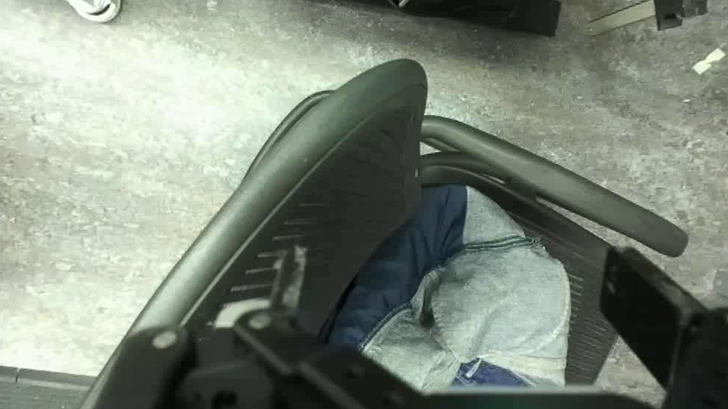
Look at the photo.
The point at (704, 172) appears at a camera distance of 131.5 cm.
The backrest at (288, 168) and the armrest at (570, 183) are 38.6 cm apart.
The estimated distance from the coat at (494, 291) to the point at (703, 365) is 55.6 cm.
From the lens, the backrest at (288, 168) is about 25.6 cm away.
The depth of the coat at (494, 291) is 63.7 cm.
From the lens, the armrest at (570, 183) is about 55.5 cm away.
